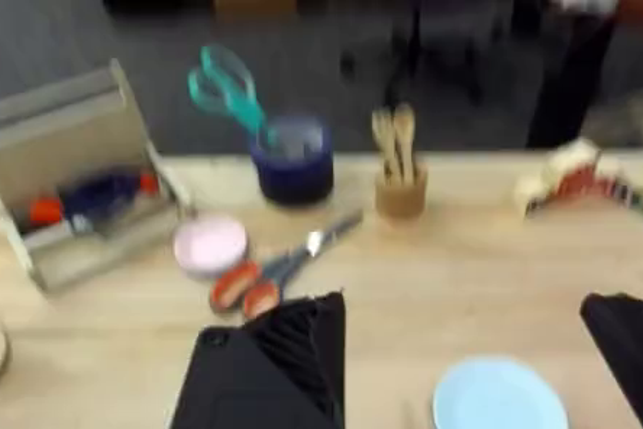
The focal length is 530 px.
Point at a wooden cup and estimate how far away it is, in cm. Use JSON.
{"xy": [398, 196], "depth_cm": 59.8}
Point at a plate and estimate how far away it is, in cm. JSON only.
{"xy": [498, 410], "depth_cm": 46.7}
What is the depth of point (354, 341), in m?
0.52
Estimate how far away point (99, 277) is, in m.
0.58
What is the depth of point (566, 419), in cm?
46.3
